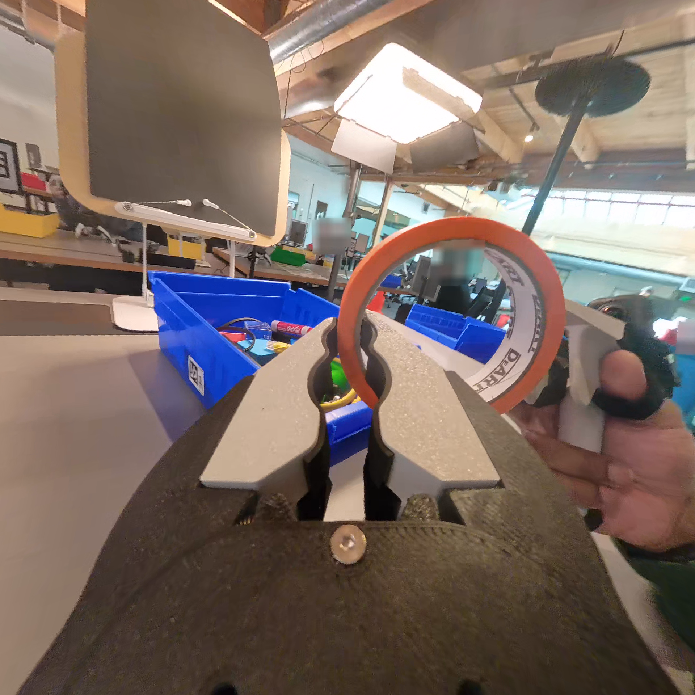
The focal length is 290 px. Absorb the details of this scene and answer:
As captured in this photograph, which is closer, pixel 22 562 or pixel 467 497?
pixel 467 497

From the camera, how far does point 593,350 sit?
7.08 inches

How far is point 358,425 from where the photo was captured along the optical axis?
28.6 centimetres

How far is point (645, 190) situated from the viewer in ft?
14.533

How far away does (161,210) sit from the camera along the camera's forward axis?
47.1cm

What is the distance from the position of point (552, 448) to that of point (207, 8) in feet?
2.790

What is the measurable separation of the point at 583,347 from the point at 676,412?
7.6cm

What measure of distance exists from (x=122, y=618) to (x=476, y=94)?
73.8 cm

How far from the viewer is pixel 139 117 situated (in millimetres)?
447

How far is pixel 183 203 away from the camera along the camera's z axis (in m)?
0.489

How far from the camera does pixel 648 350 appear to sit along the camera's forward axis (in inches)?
7.15

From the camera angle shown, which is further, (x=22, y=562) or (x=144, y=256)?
(x=144, y=256)

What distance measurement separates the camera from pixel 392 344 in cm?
10.8

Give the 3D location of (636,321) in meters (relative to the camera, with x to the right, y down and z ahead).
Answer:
(0.244, -0.022, 0.246)

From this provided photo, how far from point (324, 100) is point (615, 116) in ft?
12.568

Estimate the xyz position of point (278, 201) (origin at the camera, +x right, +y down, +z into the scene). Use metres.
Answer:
(-0.139, -0.295, 0.589)

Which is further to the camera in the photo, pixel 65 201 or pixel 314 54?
pixel 314 54
